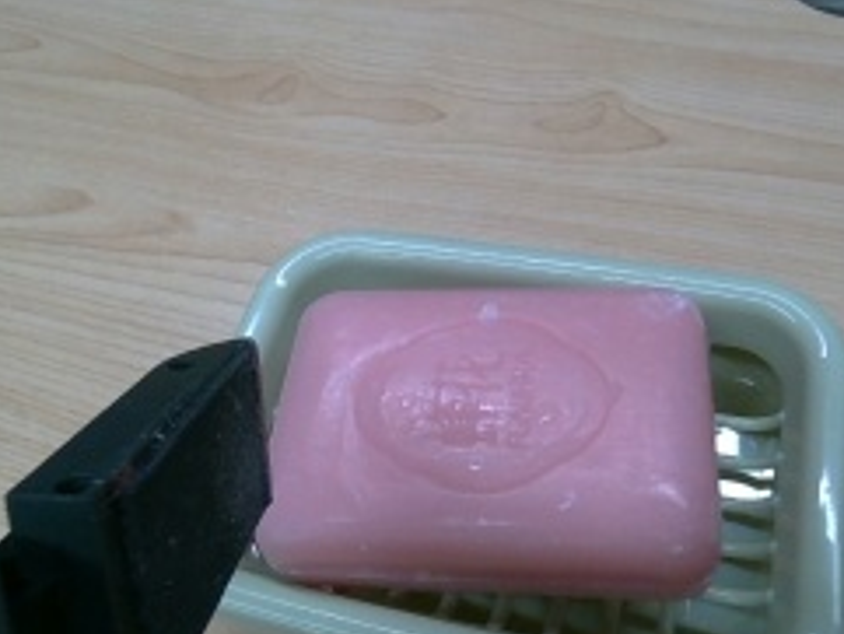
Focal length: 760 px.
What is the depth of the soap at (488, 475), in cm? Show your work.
Actual size ≈ 5.2 cm
Edges: (488, 292), (488, 590)
Apparent size = 590 - 292 = 298 px
Depth = focal length × actual size / apparent size = 760 × 5.2 / 298 = 13.3 cm
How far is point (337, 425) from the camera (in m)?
0.131
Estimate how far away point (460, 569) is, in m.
0.122
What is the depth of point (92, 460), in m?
0.067
